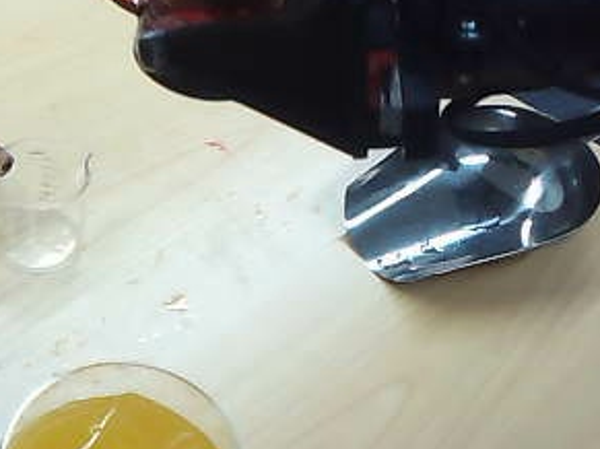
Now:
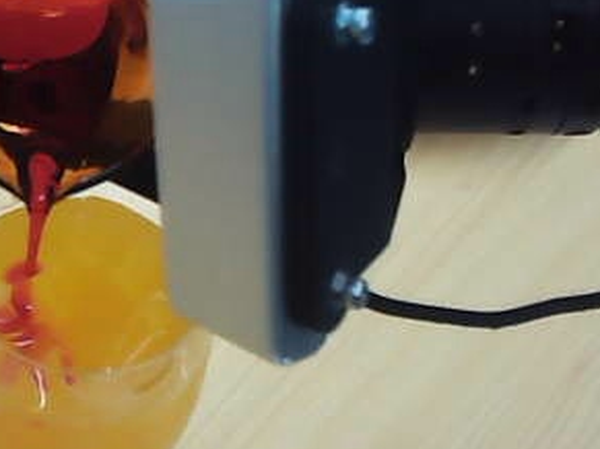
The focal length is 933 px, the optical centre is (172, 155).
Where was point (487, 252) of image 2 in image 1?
[523, 418]
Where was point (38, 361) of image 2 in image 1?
out of view
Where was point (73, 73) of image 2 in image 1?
moved
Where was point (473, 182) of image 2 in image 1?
[503, 344]
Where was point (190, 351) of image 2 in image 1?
out of view
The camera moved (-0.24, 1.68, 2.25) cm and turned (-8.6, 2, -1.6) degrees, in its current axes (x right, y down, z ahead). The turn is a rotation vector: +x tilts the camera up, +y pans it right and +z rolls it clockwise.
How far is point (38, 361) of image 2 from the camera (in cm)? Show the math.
Same point in image 1: out of view, so can't triangulate
Estimated depth ≈ 22.0 cm
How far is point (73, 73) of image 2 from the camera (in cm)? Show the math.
Same point in image 1: it moved, so can't triangulate
Estimated depth ≈ 22.0 cm
